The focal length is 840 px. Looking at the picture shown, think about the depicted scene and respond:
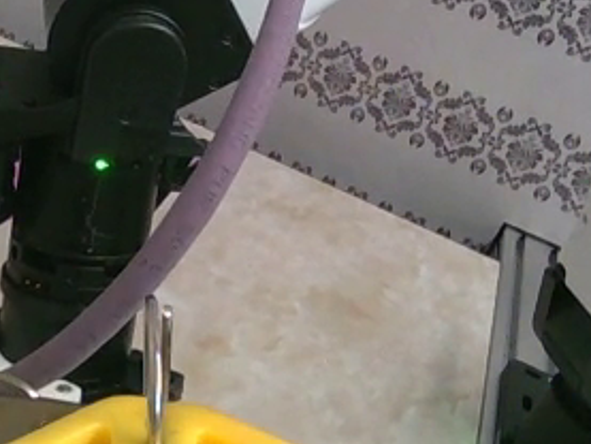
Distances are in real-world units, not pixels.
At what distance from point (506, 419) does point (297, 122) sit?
0.367 m

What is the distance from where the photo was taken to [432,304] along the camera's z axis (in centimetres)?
67.7

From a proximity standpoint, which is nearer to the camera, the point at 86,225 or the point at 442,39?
the point at 86,225

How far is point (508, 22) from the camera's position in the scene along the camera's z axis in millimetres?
745

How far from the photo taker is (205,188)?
23.2 centimetres

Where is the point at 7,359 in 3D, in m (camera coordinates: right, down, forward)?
(-0.117, 0.057, 0.335)

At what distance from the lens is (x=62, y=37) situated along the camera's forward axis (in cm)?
26.5

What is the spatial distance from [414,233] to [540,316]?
251mm

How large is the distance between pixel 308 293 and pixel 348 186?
24.5cm

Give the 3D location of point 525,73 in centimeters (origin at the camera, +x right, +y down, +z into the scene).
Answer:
(19.7, -13.0, 76.1)

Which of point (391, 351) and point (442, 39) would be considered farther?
point (442, 39)

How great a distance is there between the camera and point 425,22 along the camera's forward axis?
2.505 feet

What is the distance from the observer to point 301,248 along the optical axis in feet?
2.218

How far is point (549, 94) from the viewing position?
764 mm

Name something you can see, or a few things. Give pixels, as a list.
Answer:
- thin grey metal keyring (158, 357)

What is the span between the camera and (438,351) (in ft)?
2.063

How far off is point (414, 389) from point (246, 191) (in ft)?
0.736

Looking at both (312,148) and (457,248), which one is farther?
(312,148)
